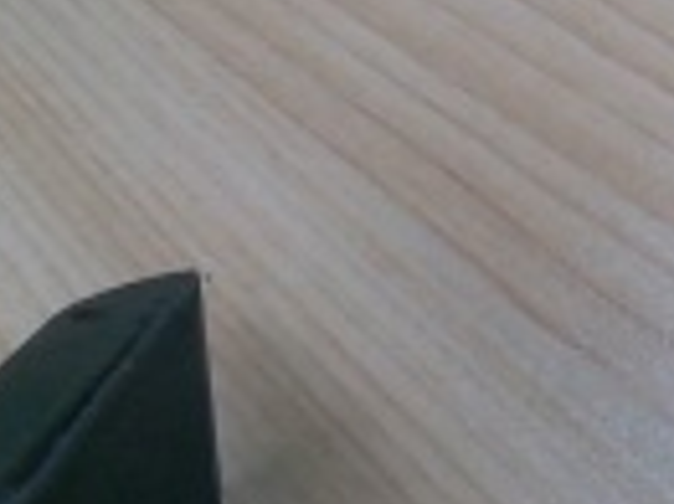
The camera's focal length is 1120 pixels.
what is distance between point 120,316 and point 563,367
(1) 0.044 m (2) 0.071 m
Answer:
(1)
Camera-to-point 501,372 range?
(1) 0.066 m (2) 0.107 m (3) 0.041 m (4) 0.173 m
Answer:
(2)
Depth comparison between point 573,357 and point 54,501: which is farther?
(1) point 54,501 (2) point 573,357
Answer:
(2)
Tell me which of point 244,408 and point 120,316 sits nearer to the lens.
(1) point 244,408 (2) point 120,316
Answer:
(2)
Say whether point 337,192 is located less than 0.07 m from the camera that shot this.
(1) Yes (2) No
Answer:
(2)
Can you measure point 573,357 to point 337,192?
(1) 0.063 m (2) 0.031 m (3) 0.126 m (4) 0.254 m
Answer:
(2)
Is the gap between the camera and point 563,367 smaller than 0.2 m?
(1) No (2) Yes
Answer:
(2)
Could you work out the distance between point 244,408 and point 501,372?
(1) 0.025 m (2) 0.053 m
Answer:
(1)
